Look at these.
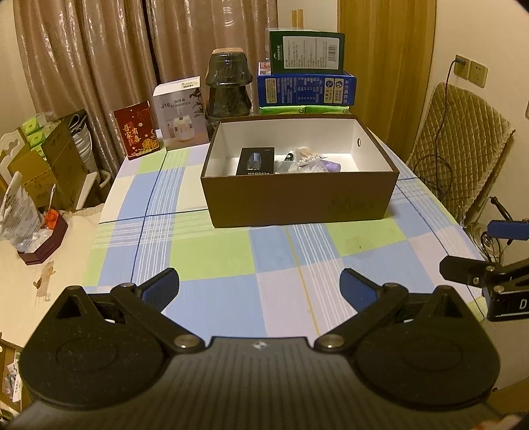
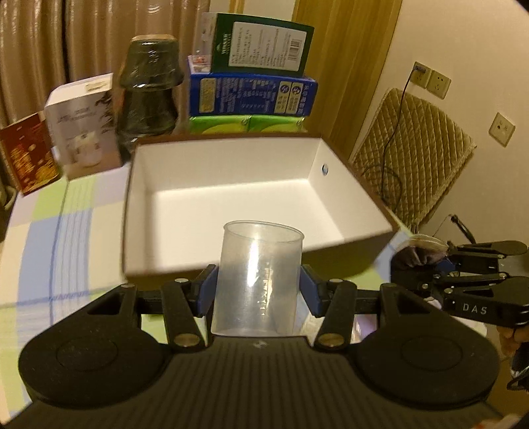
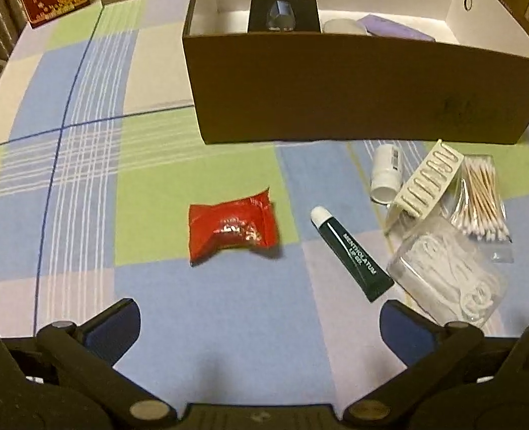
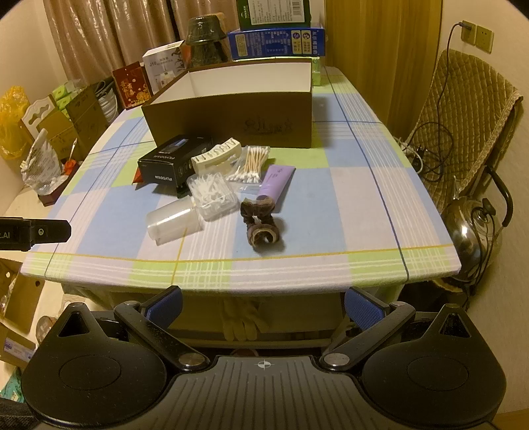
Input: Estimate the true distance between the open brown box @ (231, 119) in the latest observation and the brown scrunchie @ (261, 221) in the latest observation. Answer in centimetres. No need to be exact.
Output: 23
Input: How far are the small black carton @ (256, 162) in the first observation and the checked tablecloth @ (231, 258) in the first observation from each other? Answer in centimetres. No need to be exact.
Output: 23
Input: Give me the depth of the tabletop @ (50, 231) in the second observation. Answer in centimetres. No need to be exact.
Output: 32
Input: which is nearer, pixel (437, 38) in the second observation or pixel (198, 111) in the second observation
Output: pixel (198, 111) in the second observation
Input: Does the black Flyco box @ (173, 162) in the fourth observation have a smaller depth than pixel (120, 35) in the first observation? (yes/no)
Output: Yes.
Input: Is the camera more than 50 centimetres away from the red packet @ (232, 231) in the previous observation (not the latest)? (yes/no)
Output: No.
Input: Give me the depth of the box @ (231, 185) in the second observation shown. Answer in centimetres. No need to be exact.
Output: 48
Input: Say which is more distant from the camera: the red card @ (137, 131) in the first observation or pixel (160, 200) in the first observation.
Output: red card @ (137, 131) in the first observation
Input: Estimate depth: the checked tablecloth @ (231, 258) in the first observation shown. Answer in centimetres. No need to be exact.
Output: 41
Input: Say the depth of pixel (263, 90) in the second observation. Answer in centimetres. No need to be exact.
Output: 47
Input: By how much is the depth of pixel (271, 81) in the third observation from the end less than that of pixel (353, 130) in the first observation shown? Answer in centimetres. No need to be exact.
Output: 11
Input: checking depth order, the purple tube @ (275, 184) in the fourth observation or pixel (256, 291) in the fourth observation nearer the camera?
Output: pixel (256, 291) in the fourth observation
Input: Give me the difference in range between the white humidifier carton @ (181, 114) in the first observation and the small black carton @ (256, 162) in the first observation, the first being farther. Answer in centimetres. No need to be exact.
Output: 9
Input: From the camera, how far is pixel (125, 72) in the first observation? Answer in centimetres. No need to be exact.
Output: 127
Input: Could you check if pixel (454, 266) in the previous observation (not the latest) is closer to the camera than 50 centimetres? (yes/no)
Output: Yes.
